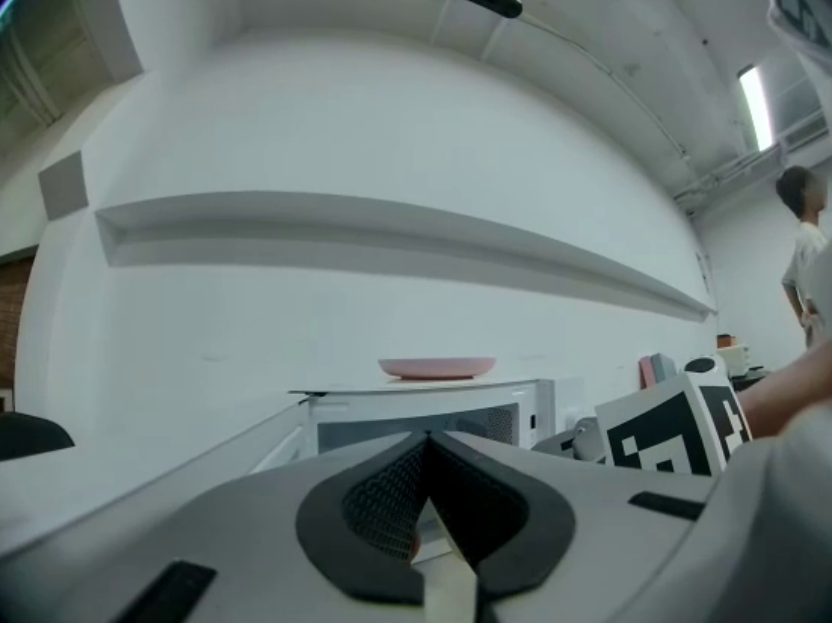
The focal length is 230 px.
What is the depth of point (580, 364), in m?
0.902
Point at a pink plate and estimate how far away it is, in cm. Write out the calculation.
Pixel: (402, 367)
Edge pixels: (382, 368), (489, 368)
Apparent span = 489 - 382 = 107 px
Real span ≈ 19.7 cm
Depth = focal length * real span / apparent span = 230 * 19.7 / 107 = 42.3 cm
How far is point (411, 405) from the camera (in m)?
0.248
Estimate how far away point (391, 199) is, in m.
0.592
